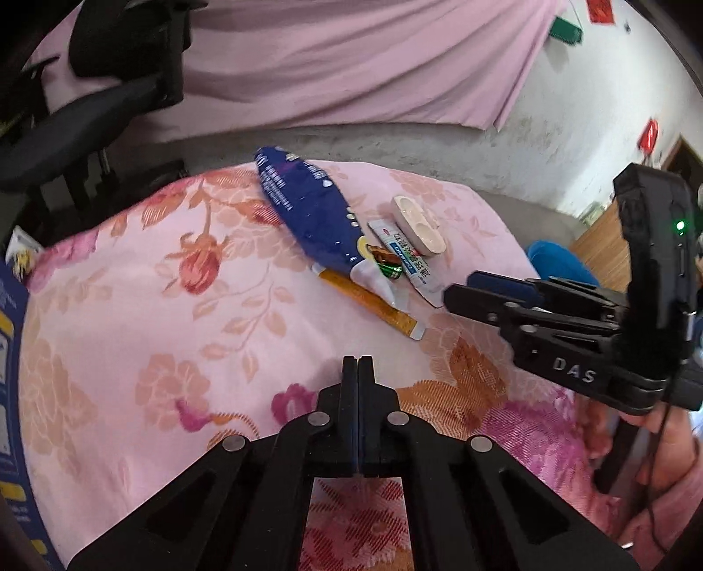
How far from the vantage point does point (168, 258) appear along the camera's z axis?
0.406ft

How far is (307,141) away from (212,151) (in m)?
0.356

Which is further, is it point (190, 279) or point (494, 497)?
point (190, 279)

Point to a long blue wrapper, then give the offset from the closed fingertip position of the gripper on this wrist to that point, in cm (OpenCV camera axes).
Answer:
(307, 215), offset (-2.6, -8.2, 1.9)

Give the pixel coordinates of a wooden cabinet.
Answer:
(601,245)

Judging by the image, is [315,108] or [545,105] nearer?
[315,108]

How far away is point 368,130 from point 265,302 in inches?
39.22

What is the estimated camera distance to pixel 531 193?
4.605 ft

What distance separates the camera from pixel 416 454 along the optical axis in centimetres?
6.1

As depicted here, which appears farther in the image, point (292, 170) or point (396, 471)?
point (292, 170)

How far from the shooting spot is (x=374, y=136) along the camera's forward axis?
916 mm

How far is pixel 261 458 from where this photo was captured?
0.065m

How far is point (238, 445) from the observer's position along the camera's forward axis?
64 millimetres

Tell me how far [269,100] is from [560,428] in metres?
0.936

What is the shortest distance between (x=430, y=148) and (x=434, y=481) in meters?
1.229

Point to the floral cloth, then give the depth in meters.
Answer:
(132,316), 0.096 meters

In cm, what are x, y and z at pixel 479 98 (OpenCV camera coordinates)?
(48.8, -76.3, 74.3)

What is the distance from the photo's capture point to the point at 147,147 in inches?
24.83

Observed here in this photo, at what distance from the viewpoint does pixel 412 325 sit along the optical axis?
14.4 centimetres

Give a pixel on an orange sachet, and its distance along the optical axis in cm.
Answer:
(374,302), 14.4 cm

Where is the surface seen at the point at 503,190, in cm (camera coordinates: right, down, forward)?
(90.0, -62.9, 133.9)
